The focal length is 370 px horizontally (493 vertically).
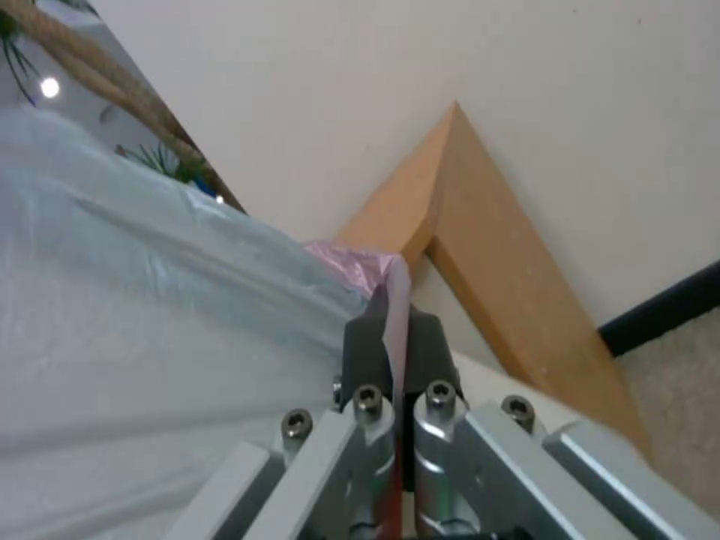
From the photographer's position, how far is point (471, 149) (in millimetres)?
475

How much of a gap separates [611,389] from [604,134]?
276mm

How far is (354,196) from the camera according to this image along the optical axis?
0.677m

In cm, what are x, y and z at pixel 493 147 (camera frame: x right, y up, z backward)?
(20.9, 14.9, -57.8)

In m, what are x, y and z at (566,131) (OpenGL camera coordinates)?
(0.309, 0.159, -0.547)

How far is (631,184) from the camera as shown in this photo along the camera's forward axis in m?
0.552

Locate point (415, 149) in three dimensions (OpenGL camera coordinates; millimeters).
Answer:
(87, 149, -591)

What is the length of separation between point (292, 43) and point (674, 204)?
62.5cm

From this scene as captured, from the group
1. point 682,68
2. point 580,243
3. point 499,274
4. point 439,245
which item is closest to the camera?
point 439,245

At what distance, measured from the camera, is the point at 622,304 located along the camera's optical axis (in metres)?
0.631

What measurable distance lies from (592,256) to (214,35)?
2.315ft

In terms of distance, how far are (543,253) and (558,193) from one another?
9.8 cm

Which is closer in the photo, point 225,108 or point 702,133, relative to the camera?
point 702,133

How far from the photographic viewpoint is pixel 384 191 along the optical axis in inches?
22.00

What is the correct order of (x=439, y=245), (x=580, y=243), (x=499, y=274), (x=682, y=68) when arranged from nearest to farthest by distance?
(x=439, y=245), (x=499, y=274), (x=682, y=68), (x=580, y=243)

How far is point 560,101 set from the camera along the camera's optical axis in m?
0.534

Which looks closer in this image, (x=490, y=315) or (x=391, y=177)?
(x=490, y=315)

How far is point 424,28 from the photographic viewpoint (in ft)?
1.781

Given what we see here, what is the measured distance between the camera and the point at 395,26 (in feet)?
1.814

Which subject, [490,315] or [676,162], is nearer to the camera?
[490,315]

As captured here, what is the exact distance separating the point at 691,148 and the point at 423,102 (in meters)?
0.383

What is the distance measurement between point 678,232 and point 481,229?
421 millimetres

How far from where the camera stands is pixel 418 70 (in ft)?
1.860
